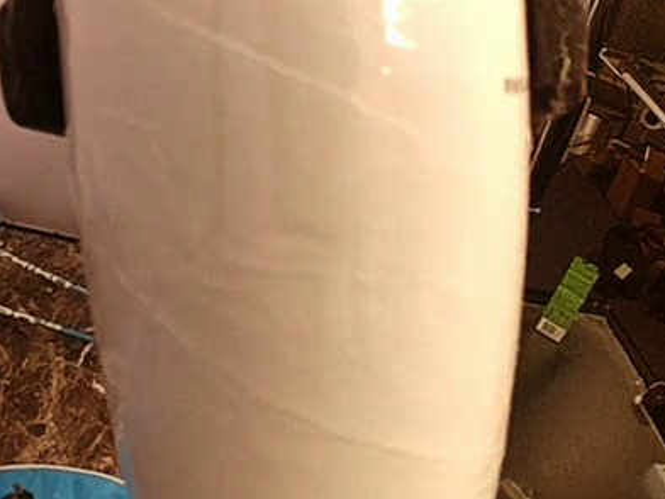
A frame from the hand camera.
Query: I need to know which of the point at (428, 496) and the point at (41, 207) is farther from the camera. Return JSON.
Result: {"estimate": "point at (41, 207)"}
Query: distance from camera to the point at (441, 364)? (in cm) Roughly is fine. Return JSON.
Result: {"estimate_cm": 5}
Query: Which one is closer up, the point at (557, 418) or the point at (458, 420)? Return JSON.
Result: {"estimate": "point at (458, 420)"}
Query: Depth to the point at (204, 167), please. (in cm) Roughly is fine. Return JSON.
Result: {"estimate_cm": 4}
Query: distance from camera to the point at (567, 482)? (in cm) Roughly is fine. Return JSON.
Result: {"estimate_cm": 58}
